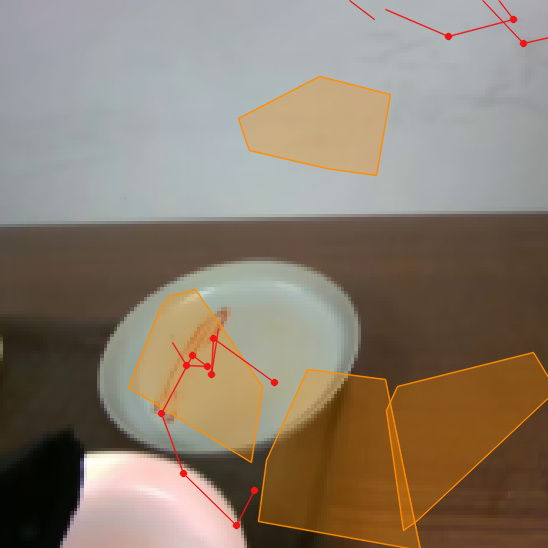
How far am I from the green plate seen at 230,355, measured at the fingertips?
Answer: 299 mm
